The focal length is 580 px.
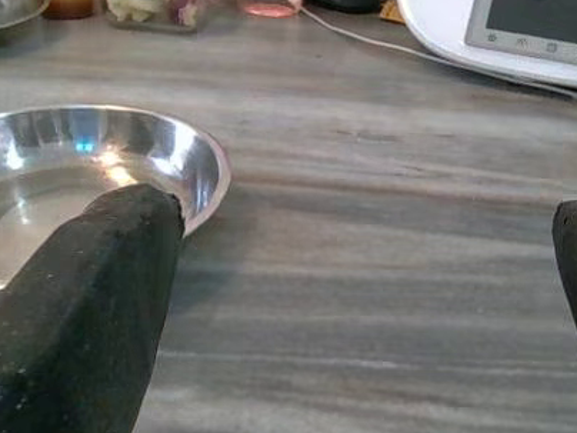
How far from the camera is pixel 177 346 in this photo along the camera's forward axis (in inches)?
8.97

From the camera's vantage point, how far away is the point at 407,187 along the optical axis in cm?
33.6

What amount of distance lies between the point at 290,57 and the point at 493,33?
0.18 metres

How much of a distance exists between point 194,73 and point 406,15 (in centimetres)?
18.9

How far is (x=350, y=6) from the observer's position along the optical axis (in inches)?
25.36

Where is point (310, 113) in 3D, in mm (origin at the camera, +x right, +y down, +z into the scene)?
(16, -75, 416)

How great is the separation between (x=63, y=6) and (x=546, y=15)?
1.449 ft

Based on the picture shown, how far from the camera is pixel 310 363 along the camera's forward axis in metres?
0.22

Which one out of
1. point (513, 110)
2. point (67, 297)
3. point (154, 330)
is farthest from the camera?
point (513, 110)

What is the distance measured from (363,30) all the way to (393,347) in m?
0.44

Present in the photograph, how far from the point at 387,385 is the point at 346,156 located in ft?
0.59

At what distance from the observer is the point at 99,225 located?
80mm

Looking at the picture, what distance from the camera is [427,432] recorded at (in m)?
0.20

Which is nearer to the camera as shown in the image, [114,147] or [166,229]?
[166,229]

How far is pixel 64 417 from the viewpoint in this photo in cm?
6.5

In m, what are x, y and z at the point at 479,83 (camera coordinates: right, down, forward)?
(0.166, -0.116, 0.489)

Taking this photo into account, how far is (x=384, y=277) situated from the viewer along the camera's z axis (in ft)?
0.88

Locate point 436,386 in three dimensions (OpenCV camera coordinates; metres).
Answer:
(0.055, 0.063, 0.215)

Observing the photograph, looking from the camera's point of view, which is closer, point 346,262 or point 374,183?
point 346,262

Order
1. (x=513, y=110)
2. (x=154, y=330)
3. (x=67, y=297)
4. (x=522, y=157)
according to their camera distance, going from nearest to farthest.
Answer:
(x=67, y=297) → (x=154, y=330) → (x=522, y=157) → (x=513, y=110)

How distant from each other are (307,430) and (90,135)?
20.8cm

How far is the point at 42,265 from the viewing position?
7.2cm
